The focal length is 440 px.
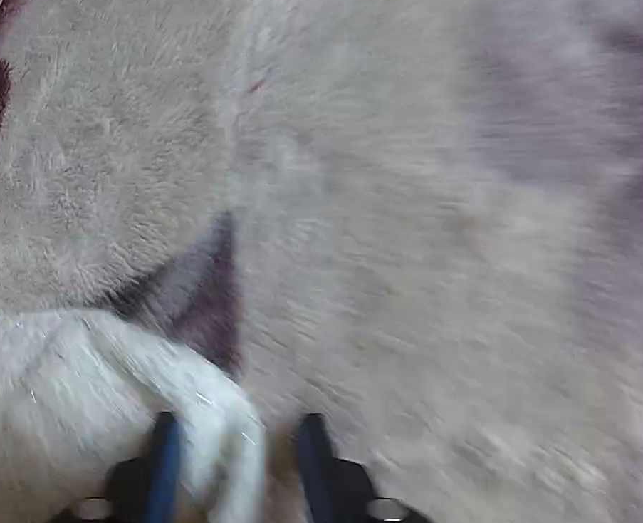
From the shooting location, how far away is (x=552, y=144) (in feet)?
0.352

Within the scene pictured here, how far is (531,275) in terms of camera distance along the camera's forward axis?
109 mm

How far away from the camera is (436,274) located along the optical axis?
0.117 meters

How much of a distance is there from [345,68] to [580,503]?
0.148 metres

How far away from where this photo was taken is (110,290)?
0.490 feet

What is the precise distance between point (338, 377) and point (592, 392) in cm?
7.6

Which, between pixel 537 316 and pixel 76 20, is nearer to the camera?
pixel 537 316

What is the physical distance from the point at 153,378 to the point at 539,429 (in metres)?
0.120

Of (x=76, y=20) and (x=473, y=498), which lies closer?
(x=473, y=498)

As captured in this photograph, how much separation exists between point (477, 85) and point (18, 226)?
0.629 feet

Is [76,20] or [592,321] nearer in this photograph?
[592,321]

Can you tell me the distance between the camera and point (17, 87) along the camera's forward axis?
168mm

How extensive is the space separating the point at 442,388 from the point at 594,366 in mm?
45

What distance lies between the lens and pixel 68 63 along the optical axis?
0.156m

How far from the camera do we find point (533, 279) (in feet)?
0.358

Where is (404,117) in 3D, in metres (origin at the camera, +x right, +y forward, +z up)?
(0.024, 0.119, 0.041)

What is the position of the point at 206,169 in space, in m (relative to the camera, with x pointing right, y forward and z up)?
(-0.036, 0.137, 0.030)

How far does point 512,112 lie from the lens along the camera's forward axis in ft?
0.362

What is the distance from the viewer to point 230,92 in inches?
5.25

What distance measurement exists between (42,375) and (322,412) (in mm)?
103

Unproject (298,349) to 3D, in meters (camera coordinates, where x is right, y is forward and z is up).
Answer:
(-0.007, 0.128, -0.026)
